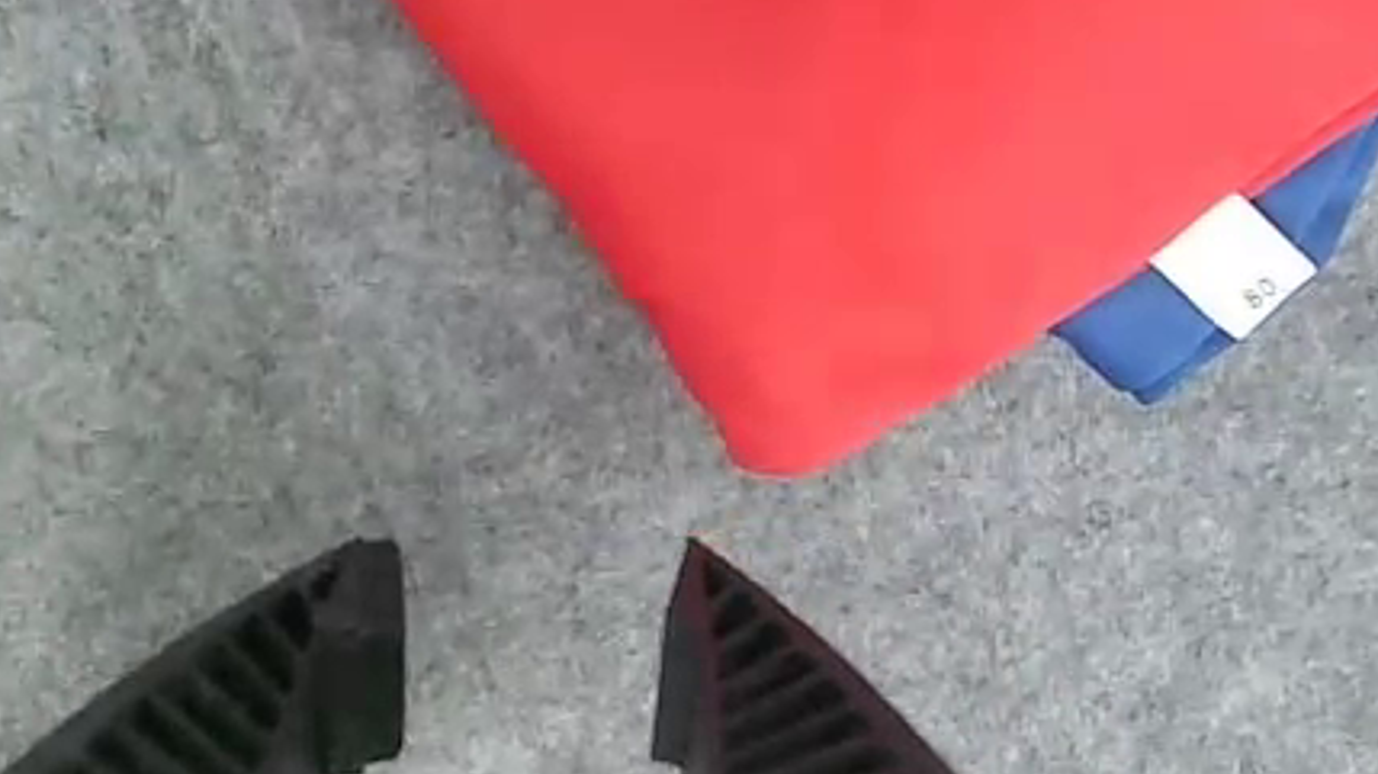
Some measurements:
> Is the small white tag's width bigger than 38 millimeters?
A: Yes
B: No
B
